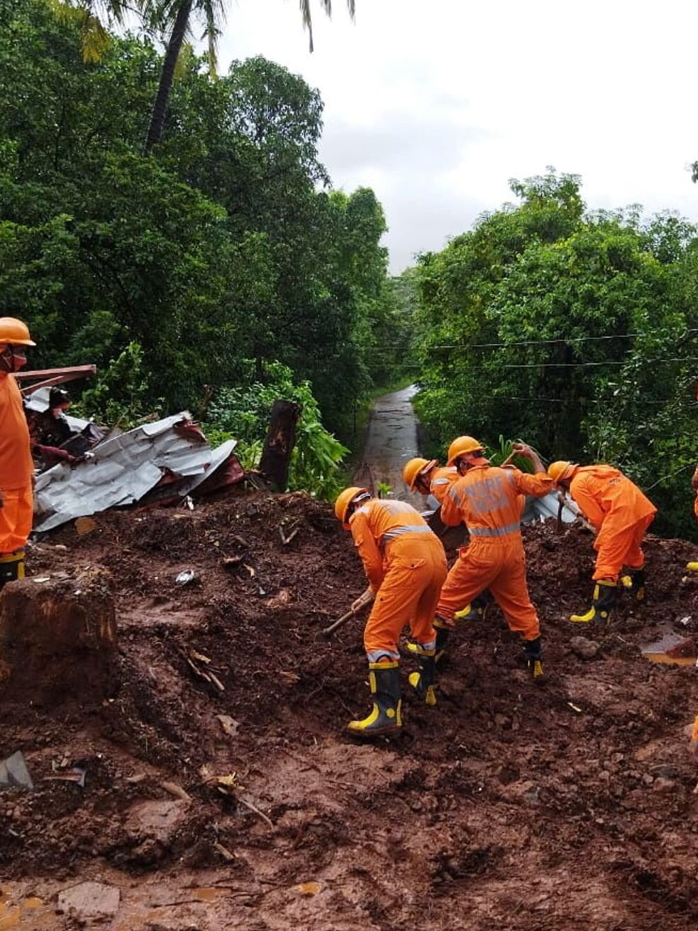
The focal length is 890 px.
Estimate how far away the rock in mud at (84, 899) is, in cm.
334.8
